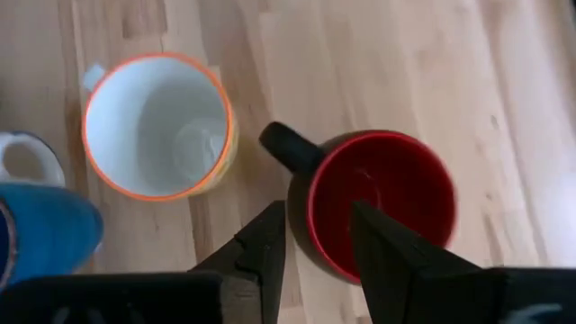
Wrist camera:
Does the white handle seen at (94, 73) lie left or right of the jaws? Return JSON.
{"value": "left"}

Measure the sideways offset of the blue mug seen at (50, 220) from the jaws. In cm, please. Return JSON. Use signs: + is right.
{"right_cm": -16.5}

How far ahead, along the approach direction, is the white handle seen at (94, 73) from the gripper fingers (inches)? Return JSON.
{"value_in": 3.7}

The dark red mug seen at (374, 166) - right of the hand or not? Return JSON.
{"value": true}

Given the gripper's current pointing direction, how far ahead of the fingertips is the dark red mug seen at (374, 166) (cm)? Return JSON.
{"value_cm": 13.3}

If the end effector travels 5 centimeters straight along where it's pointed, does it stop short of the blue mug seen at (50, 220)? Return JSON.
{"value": true}

